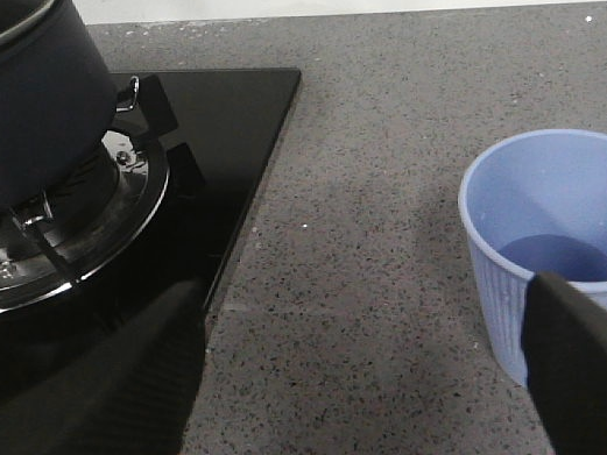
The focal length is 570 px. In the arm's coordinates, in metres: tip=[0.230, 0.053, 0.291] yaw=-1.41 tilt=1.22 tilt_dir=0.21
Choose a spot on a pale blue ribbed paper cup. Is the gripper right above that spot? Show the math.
Pale blue ribbed paper cup: at (564, 186)
Spot straight below the gripper: below the picture
Gap right in the picture ≈ 0.078 m
Gap up in the picture ≈ 0.119 m
Picture right, in the arm's axes = (cos(yaw), sin(yaw)) = (cos(-1.41), sin(-1.41)) = (0.160, -0.987)
Picture up, in the arm's axes = (-sin(yaw), cos(yaw)) = (0.987, 0.160)
Move = gap right × picture right + gap up × picture up = 0.078 × (0.160, -0.987) + 0.119 × (0.987, 0.160) = (0.130, -0.058) m
Goal = tip + move = (0.230, 0.053) + (0.130, -0.058) = (0.360, -0.005) m
Distance to move = √(0.130² + (-0.058)²) = 0.142 m
Lined up (within 0.02 m)? 0.142 ≥ 0.02, so no
